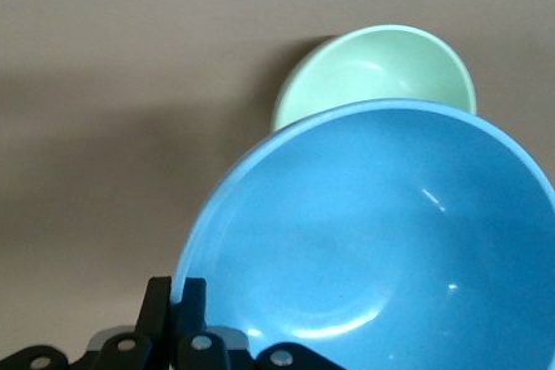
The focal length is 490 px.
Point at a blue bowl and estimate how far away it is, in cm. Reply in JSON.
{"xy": [389, 236], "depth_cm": 18.3}
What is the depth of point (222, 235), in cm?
17.5
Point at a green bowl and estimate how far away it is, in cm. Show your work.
Location: (383, 60)
Edge pixels: (286, 81), (464, 66)
Size in the image = sqrt((464 - 286)^2 + (81 - 66)^2) = 179 px
Actual size: about 11.5 cm
Depth = focal length * actual size / size in the image = 490 * 11.5 / 179 = 31.5 cm
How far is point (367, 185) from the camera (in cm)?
17.8
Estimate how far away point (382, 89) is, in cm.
33.8
